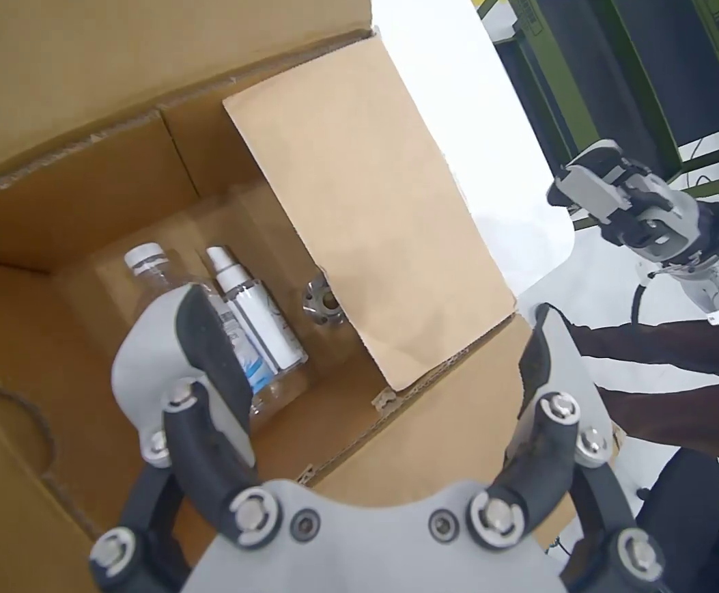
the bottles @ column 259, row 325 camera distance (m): 0.31
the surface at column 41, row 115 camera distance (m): 0.15
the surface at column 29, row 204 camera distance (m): 0.19
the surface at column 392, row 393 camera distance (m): 0.23
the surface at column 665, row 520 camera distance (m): 0.85
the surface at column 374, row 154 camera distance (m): 0.23
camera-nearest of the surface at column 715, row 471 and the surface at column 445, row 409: surface at column 445, row 409
